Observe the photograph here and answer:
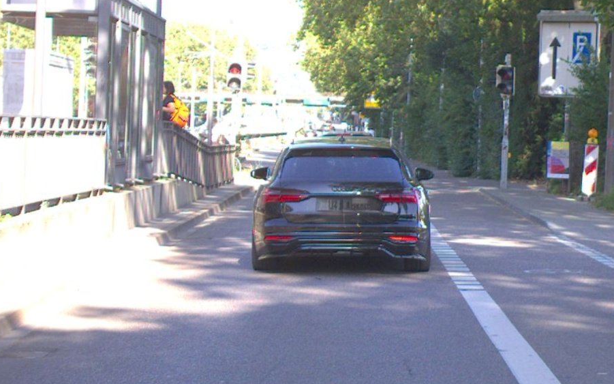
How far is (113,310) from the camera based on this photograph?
61.5 feet

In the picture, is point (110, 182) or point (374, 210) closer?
point (374, 210)

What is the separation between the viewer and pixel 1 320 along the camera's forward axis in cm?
1655

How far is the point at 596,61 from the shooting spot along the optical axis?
54.5 metres

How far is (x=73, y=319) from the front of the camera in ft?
59.0

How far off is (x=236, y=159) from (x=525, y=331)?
35311mm

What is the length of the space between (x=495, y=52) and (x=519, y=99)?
90.4 inches

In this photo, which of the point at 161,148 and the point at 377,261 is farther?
the point at 161,148

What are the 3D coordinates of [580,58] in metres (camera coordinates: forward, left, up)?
(54.90, -6.46, 3.11)

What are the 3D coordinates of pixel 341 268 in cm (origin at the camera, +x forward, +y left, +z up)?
(2438, -37, -79)

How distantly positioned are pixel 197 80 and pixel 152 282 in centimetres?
1889

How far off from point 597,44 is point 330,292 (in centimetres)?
3465

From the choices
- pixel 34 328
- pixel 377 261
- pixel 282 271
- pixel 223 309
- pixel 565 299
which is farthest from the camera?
pixel 377 261

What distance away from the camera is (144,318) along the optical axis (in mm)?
18080

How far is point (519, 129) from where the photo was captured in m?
69.4

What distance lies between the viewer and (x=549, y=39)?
64501 mm

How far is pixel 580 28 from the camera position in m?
54.7

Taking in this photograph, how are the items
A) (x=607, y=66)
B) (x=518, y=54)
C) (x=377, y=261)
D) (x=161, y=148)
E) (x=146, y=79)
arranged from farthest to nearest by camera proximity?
(x=518, y=54)
(x=607, y=66)
(x=161, y=148)
(x=146, y=79)
(x=377, y=261)

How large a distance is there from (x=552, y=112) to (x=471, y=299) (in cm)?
4612

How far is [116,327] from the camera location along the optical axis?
17413 mm

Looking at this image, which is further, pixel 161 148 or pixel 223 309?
pixel 161 148

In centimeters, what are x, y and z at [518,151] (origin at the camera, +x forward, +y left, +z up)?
(6965, -634, 121)

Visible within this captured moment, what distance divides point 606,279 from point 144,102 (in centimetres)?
1019
